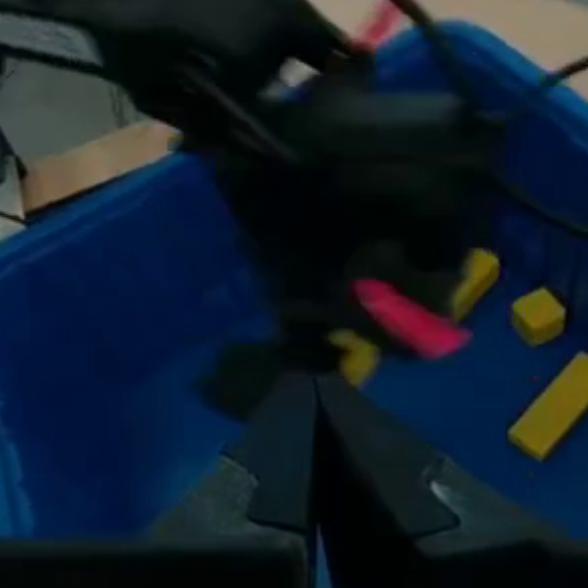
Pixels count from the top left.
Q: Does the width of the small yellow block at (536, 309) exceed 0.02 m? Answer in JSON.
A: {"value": true}
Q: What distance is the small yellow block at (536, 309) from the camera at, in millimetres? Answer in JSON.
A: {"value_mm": 529}
